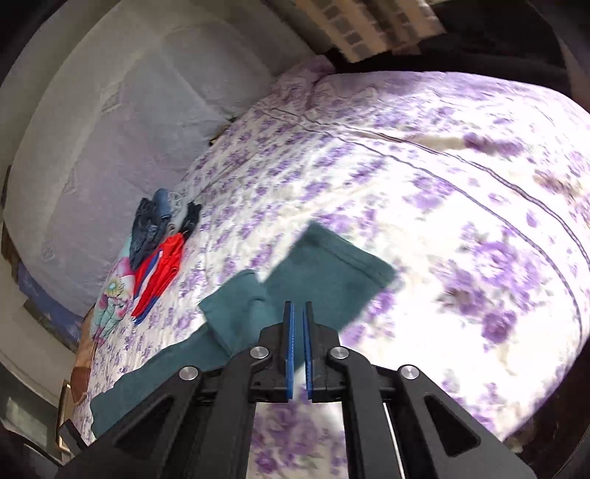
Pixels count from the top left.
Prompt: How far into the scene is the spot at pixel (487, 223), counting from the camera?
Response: about 104 millimetres

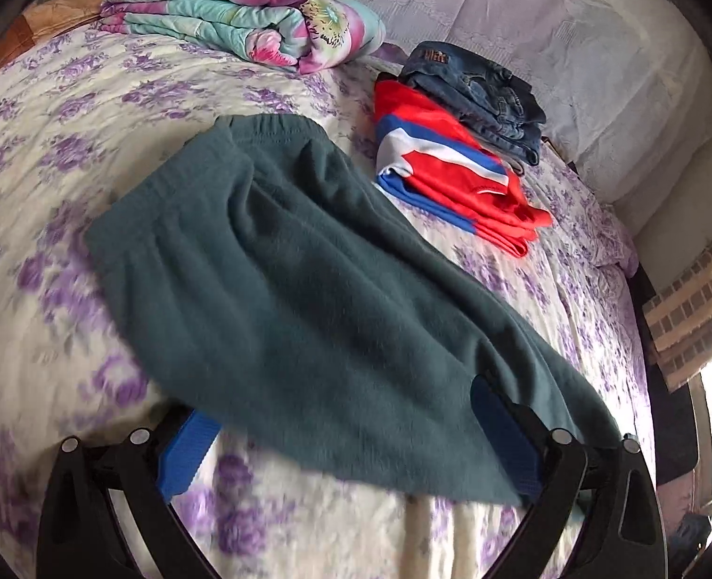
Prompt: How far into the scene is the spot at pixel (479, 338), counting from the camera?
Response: about 152 millimetres

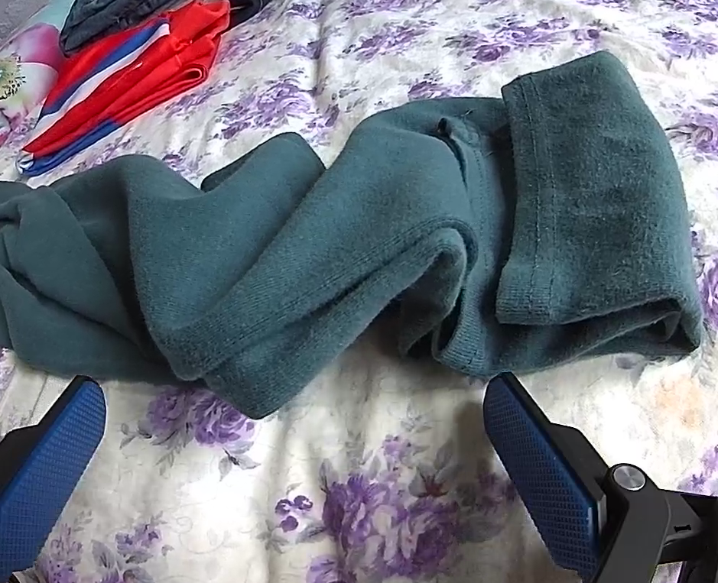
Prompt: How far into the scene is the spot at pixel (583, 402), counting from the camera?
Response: about 112 millimetres

